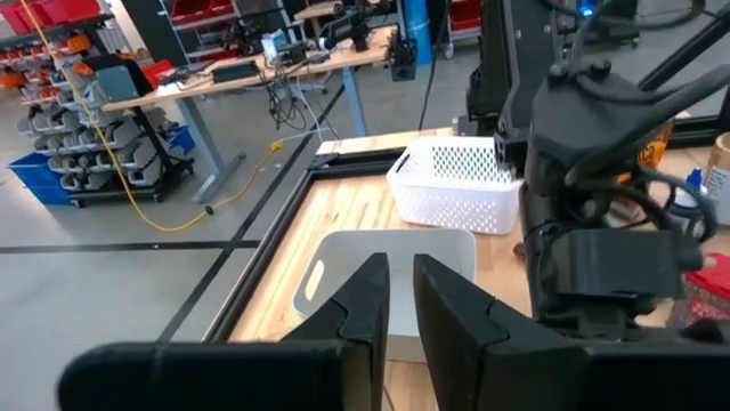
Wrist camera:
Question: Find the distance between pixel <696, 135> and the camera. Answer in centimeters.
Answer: Roughly 60.3 centimeters.

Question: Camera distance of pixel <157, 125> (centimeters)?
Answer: The depth is 288.9 centimeters.

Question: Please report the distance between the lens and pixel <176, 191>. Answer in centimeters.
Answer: Its depth is about 291.2 centimeters.

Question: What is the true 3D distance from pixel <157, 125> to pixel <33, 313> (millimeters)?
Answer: I get 1520 millimeters.

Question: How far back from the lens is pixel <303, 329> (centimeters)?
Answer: The camera is 6.4 centimeters from pixel <303, 329>.

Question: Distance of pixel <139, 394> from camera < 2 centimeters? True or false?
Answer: false

